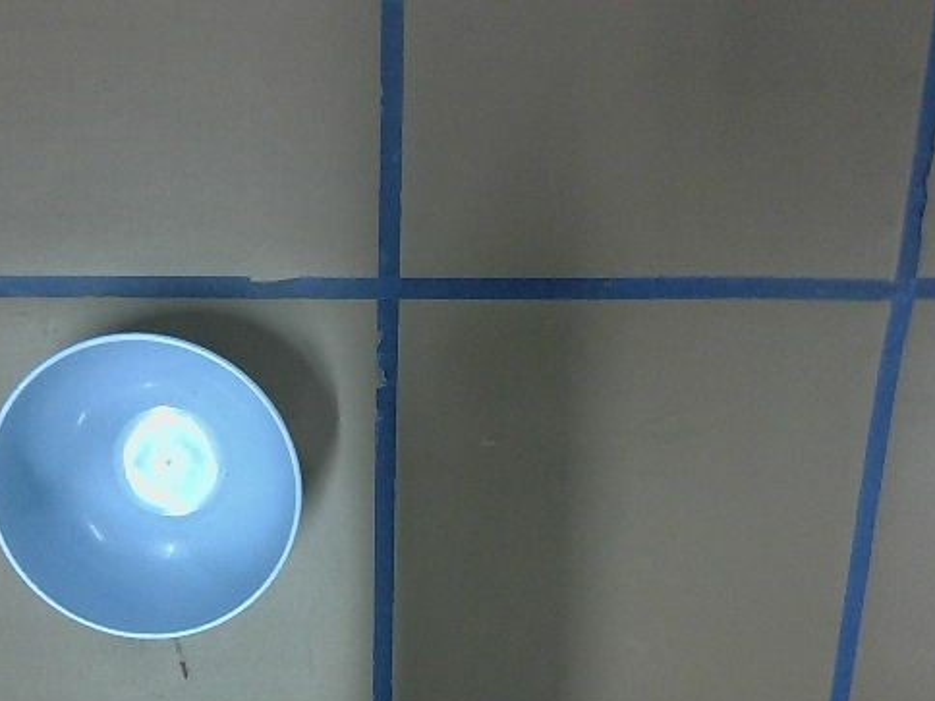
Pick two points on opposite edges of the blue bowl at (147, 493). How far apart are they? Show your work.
True size ~ 13.4 cm
Opposite edges: (142, 335), (142, 636)
Apparent size = 636 - 335 = 301 px
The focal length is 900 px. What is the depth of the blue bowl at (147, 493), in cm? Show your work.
Distance = focal length * true size / apparent size = 900 * 13.4 / 301 = 40.1 cm
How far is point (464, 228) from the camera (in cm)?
41.1
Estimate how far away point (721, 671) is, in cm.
46.6
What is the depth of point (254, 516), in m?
0.418
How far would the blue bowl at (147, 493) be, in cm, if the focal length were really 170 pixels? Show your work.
Distance = focal length * true size / apparent size = 170 * 13.4 / 301 = 7.6 cm
